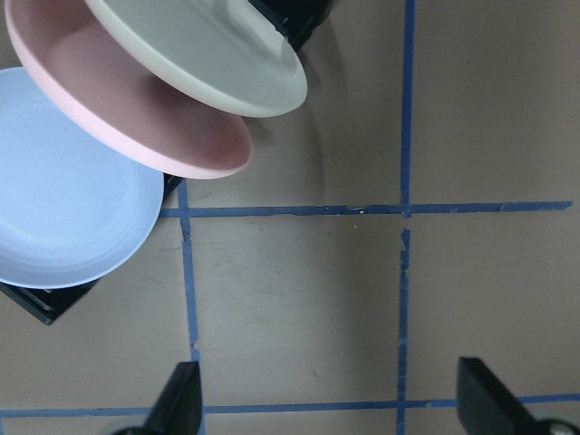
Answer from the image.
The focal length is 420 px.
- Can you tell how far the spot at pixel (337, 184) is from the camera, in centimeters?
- Roughly 45.2 centimeters from the viewpoint.
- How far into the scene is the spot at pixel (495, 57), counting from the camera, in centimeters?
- 43.1 centimeters or so.
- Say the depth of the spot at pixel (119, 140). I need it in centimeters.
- 25.3 centimeters from the camera.
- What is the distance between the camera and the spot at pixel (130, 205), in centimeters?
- Roughly 42.2 centimeters from the viewpoint.
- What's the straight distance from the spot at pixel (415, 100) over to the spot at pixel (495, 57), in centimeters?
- My estimate is 9.1 centimeters.
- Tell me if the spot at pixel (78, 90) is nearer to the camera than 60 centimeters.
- Yes
